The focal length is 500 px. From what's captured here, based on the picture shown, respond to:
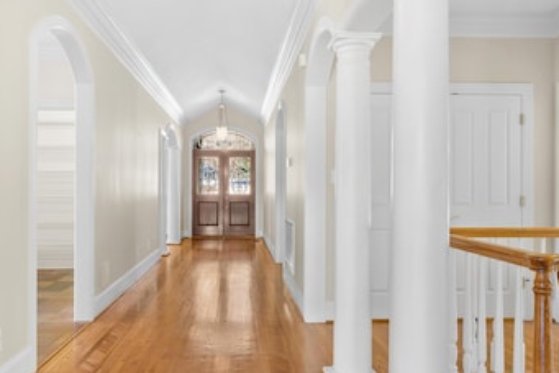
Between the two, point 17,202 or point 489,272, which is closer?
point 17,202

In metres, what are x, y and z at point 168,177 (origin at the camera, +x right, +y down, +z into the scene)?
(-2.31, -0.19, 10.12)

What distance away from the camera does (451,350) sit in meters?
2.16

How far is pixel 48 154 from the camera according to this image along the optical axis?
706cm

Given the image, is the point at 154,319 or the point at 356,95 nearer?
the point at 356,95

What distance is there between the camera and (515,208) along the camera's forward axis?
4.62m

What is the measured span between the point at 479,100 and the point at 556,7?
95 centimetres

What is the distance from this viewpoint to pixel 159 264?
7532 millimetres

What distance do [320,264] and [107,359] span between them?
192 centimetres

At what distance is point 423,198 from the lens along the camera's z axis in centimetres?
183

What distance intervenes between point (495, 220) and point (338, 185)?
2282 millimetres

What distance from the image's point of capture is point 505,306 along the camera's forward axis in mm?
4626

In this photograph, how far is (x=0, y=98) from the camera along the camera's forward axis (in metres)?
2.64

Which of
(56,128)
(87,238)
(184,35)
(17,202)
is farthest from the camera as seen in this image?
(56,128)

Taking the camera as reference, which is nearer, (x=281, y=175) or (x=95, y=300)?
(x=95, y=300)

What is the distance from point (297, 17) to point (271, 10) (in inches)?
15.2

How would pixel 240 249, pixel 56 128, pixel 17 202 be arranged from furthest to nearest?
pixel 240 249 → pixel 56 128 → pixel 17 202

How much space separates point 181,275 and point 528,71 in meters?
4.64

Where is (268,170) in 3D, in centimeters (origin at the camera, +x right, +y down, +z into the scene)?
(-24, -30, 956)

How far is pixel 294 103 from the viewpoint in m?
5.47

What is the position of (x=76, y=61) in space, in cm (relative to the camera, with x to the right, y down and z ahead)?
(-168, -103, 401)

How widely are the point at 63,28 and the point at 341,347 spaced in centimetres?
289

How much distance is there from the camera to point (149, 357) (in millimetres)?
3406
